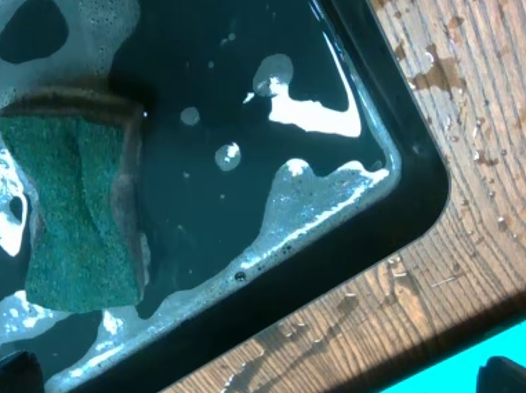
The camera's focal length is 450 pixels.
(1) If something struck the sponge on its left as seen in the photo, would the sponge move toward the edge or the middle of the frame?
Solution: the middle
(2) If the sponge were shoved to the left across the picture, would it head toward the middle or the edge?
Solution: the edge
